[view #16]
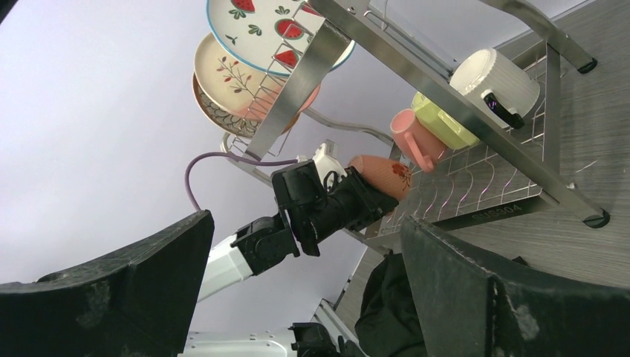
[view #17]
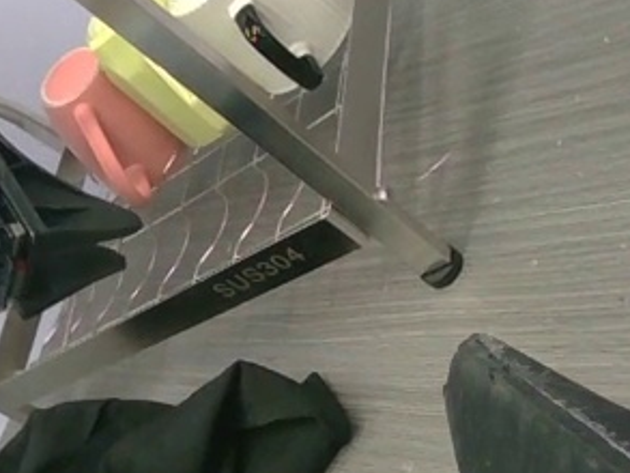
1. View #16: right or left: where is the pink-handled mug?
right
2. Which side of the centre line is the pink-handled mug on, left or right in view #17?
left
